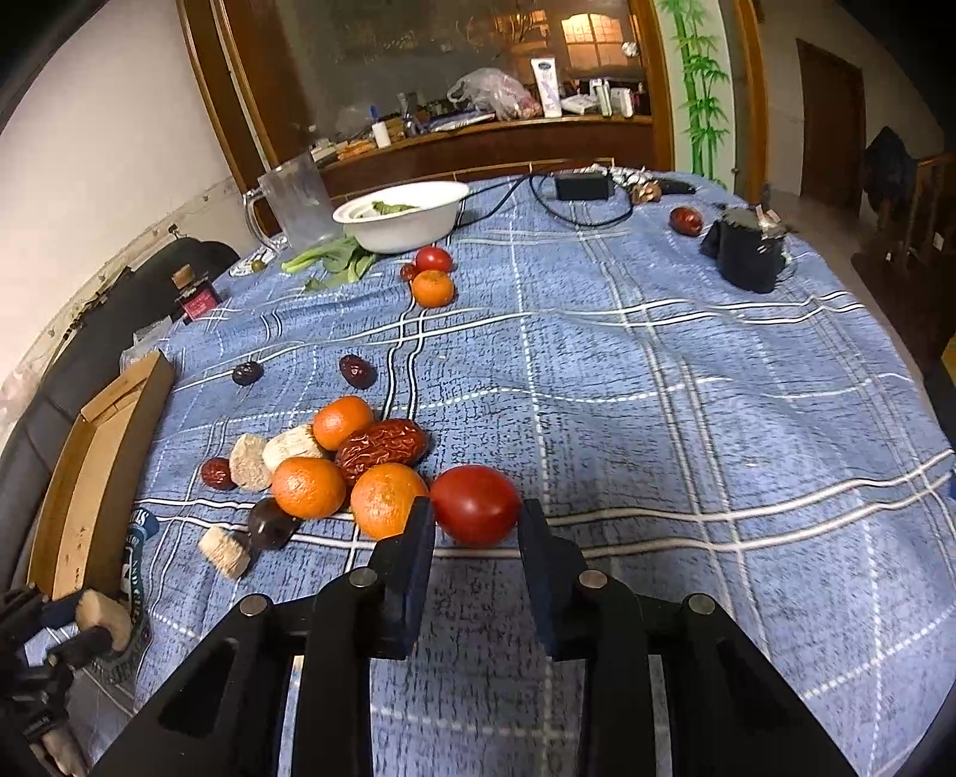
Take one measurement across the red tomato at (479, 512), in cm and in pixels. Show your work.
Actual size ≈ 3.1 cm
Endpoints: (467, 464), (489, 546)
Size in the image = √((489 - 467)² + (546 - 464)²) = 85 px
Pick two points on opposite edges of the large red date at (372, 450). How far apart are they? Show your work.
Actual size ≈ 4.6 cm
Endpoints: (336, 463), (427, 432)
Size in the image = √((427 - 336)² + (463 - 432)²) = 96 px
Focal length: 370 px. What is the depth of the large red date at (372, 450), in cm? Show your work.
Depth = focal length × actual size / size in the image = 370 × 4.6 / 96 = 17.7 cm
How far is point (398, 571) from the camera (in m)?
0.082
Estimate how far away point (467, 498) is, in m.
0.122
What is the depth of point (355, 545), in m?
0.157
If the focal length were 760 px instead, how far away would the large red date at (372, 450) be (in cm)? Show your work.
Depth = focal length × actual size / size in the image = 760 × 4.6 / 96 = 36.4 cm
